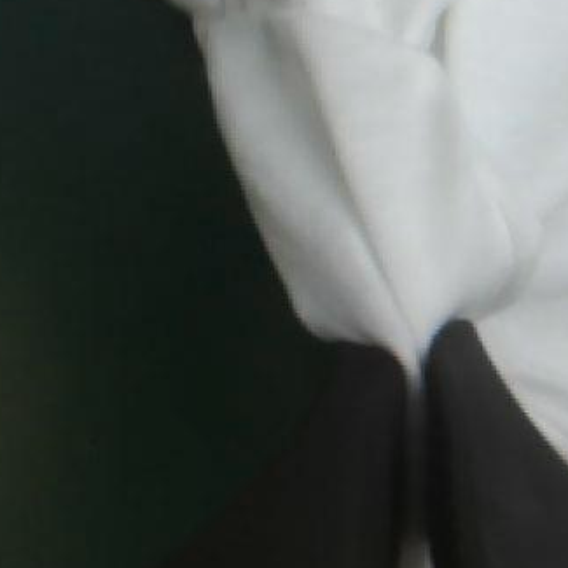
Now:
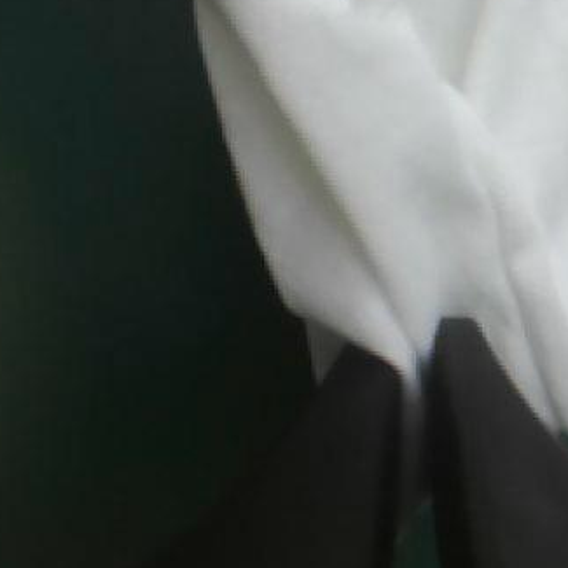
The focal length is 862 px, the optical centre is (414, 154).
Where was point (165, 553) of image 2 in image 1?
on the gripper
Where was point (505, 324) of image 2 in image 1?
out of view
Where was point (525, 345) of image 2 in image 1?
out of view
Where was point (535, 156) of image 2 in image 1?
out of view
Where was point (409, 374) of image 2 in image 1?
on the gripper
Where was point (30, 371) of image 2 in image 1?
out of view
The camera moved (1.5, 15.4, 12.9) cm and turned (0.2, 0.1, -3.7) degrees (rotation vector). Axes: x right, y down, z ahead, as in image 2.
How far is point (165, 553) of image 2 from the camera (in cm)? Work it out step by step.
Same point in image 1: it moves with the camera, so can't triangulate
Estimated depth ≈ 6.7 cm
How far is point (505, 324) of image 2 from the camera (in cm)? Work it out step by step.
Same point in image 1: out of view, so can't triangulate
Estimated depth ≈ 12.9 cm
